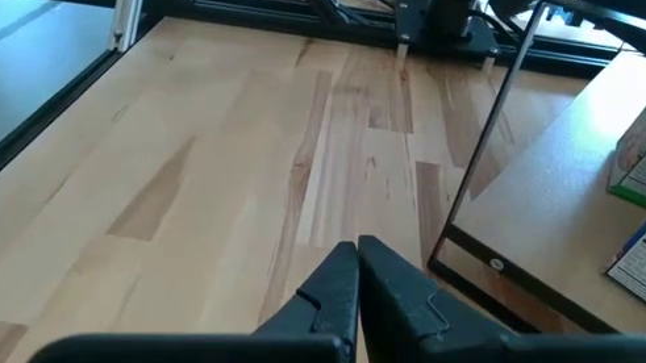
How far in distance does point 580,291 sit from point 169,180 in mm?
282

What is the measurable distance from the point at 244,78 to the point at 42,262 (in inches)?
10.43

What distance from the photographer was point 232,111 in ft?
1.332

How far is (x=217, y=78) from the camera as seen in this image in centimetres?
44.7

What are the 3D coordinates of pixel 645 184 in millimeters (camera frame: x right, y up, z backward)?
(213, -2, -282)

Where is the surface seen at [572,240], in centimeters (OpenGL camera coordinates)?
(15.2, -3.6, -26.1)

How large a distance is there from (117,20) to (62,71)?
89mm

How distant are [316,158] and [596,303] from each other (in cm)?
22.2

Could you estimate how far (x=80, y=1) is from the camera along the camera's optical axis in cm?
55.2

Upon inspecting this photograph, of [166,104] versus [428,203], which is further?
[166,104]

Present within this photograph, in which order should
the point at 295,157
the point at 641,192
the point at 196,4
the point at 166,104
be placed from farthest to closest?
the point at 196,4 > the point at 166,104 > the point at 295,157 > the point at 641,192

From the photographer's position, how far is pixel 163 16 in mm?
546

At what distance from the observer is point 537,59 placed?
53.2cm

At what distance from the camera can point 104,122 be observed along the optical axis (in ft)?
1.217

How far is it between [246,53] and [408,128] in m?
0.214

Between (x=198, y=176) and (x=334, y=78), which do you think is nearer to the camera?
(x=198, y=176)

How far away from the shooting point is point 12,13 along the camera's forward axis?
20.38 inches

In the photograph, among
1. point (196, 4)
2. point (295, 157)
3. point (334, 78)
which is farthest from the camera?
point (196, 4)

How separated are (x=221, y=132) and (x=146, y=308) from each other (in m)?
0.178

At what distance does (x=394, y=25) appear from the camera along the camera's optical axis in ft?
1.795

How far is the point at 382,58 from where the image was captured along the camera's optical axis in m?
0.519

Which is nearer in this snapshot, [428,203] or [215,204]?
[215,204]

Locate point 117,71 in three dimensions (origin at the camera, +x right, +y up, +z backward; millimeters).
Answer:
(-213, 114, -437)
